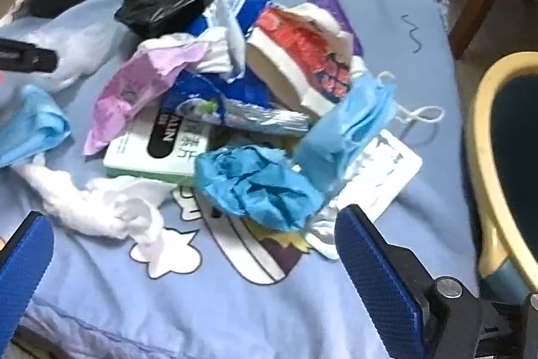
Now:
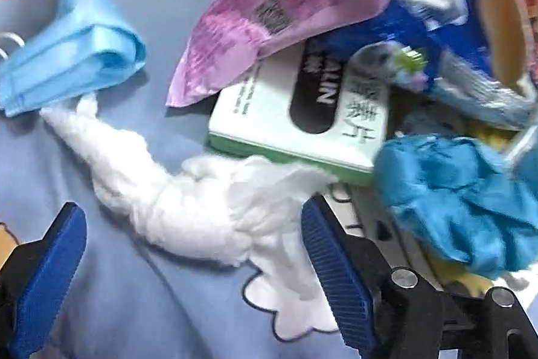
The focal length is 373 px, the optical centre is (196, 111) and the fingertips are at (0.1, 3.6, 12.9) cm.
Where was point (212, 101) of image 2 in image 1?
[106, 148]
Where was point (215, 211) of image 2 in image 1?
[100, 204]
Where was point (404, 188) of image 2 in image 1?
[204, 179]
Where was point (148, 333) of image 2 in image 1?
[76, 280]
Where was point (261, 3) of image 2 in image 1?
[122, 90]
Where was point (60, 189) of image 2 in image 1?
[26, 208]
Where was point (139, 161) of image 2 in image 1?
[64, 186]
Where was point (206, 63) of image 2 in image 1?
[101, 127]
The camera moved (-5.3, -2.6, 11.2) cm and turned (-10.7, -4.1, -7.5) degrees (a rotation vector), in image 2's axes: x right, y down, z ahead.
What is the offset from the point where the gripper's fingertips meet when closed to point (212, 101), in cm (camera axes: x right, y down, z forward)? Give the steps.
Match in image 1: (106, 148)
Lens distortion: small
Corrected for the turn = (106, 148) rotated by (10.7, 4.1, 7.5) degrees = (134, 68)
Disparity in x = 134 - 212 = -78 px
Pixels from centre = 134 - 196 = -62 px
Depth = (focal length × move right - pixels from centre × move ahead) / disparity = (373 × (-5.3) - (-62) × 11.2) / (-78) = (-1976.9 - (-694.4)) / (-78) = -1282.5 / (-78) = 16.4 cm
Right of the camera = (x - centre x) × depth / focal length = (212 - 196) × 16.4 / 373 = 0.7 cm
Down from the camera = (y - centre y) × depth / focal length = (101 - 111) × 16.4 / 373 = -0.4 cm
From the fingertips = (right, down, depth) - fingertips = (0.7, -0.4, 16.4) - (0.1, 3.6, 12.9) = (0.6, -4.0, 3.5) cm
Would the fingertips close on that exact spot? no
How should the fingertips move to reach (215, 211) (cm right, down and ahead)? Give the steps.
Match in image 1: (100, 204)
Lens distortion: small
Corrected for the turn = (100, 204) rotated by (10.7, 4.1, 7.5) degrees = (124, 121)
Disparity in x = 124 - 215 = -91 px
Pixels from centre = 124 - 196 = -72 px
Depth = (focal length × move right - pixels from centre × move ahead) / disparity = (373 × (-5.3) - (-72) × 11.2) / (-91) = (-1976.9 - (-806.4)) / (-91) = -1170.5 / (-91) = 12.9 cm
Right of the camera = (x - centre x) × depth / focal length = (215 - 196) × 12.9 / 373 = 0.7 cm
Down from the camera = (y - centre y) × depth / focal length = (211 - 111) × 12.9 / 373 = 3.5 cm
From the fingertips = (right, down, depth) - fingertips = (0.7, 3.5, 12.9) - (0.1, 3.6, 12.9) = (0.6, -0.1, 0.0) cm
Would the fingertips close on that exact spot? yes
